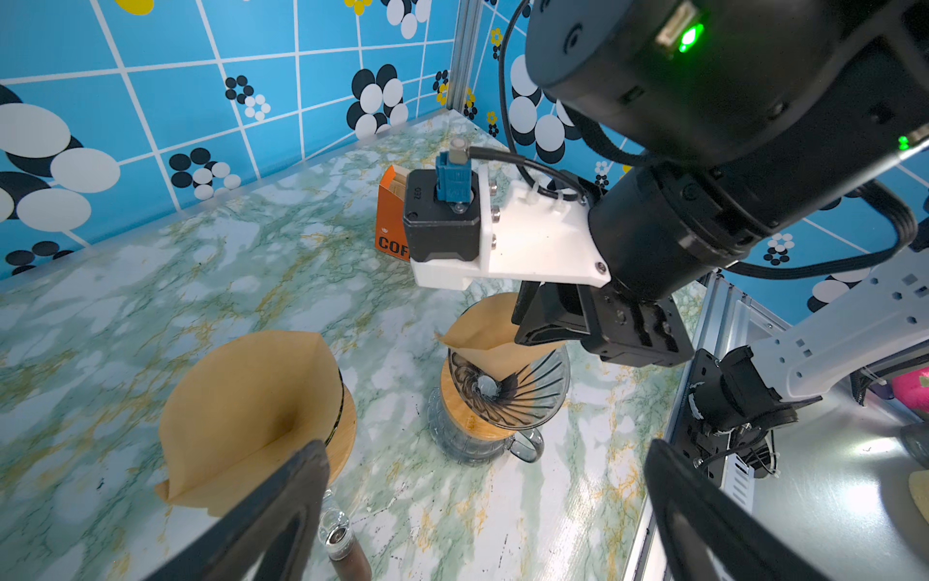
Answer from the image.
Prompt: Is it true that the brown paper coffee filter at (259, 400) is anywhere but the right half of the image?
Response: Yes

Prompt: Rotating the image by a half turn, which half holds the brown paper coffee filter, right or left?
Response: Right

